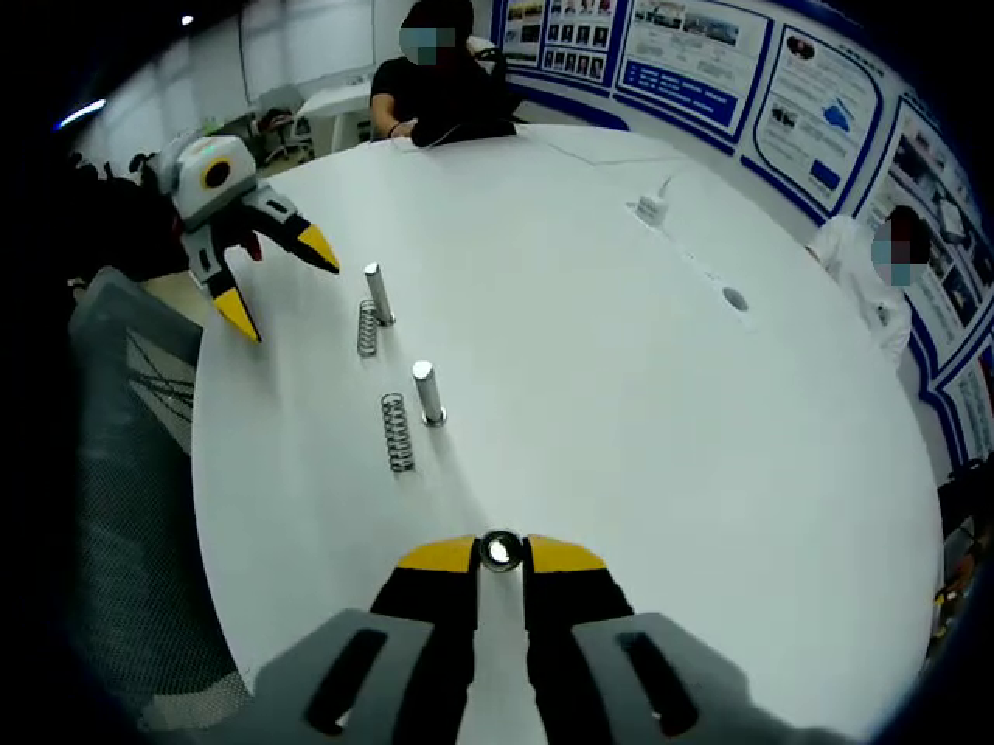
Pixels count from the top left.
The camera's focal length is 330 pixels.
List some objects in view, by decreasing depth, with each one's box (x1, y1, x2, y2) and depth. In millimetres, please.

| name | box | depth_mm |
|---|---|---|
| white power plug | [635, 194, 668, 228] | 369 |
| metal spring | [357, 300, 379, 357] | 249 |
| metal spring | [381, 393, 415, 472] | 204 |

